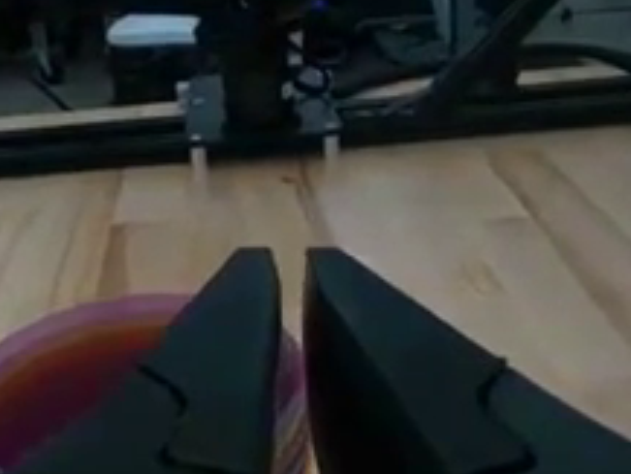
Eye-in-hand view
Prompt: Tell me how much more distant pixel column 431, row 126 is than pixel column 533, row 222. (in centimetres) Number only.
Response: 17.8

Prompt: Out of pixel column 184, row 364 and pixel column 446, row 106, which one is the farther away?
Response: pixel column 446, row 106

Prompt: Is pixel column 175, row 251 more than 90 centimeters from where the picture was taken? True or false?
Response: False.

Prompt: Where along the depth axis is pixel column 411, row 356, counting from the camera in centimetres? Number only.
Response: 7.9

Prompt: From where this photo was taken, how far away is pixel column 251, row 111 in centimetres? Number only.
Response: 76.9

